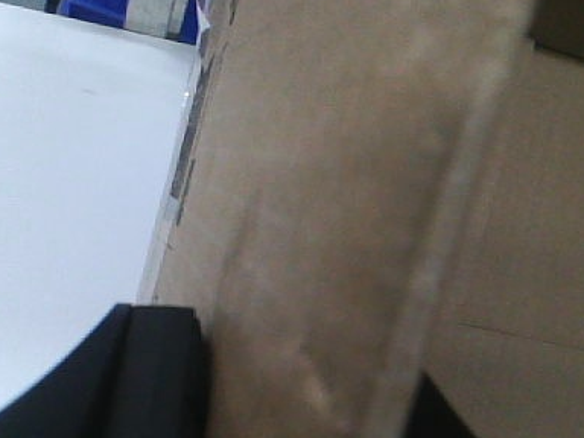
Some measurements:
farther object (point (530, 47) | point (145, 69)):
point (145, 69)
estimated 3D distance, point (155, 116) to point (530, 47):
44.1 cm
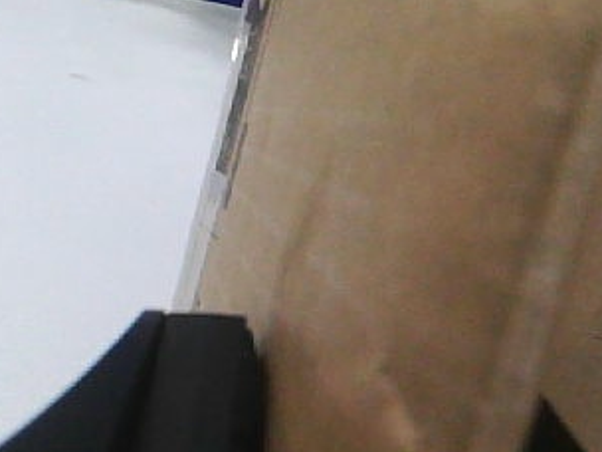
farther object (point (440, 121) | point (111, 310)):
point (111, 310)
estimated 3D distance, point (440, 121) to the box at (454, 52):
0.6 cm
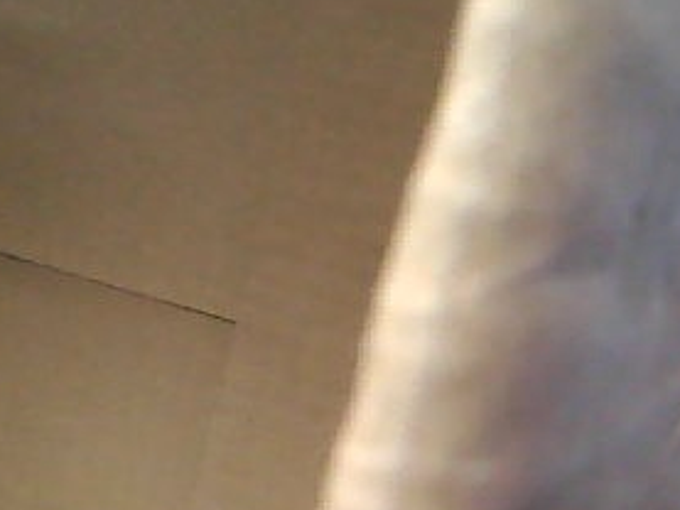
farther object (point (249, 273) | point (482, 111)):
point (249, 273)
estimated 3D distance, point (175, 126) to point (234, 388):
7.8 cm
